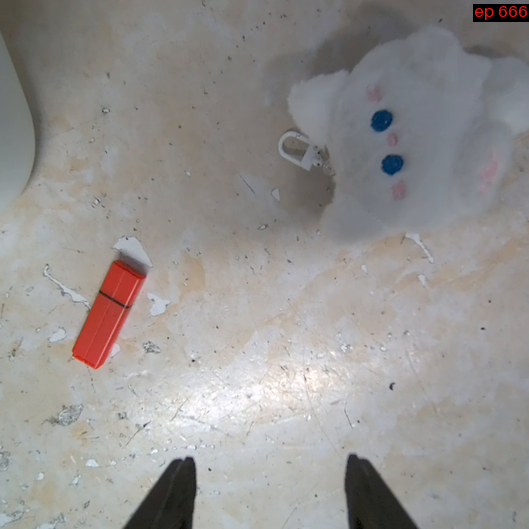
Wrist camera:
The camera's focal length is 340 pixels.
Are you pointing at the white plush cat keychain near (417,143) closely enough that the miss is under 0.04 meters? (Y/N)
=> N
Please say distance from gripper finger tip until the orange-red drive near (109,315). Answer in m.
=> 0.114 meters
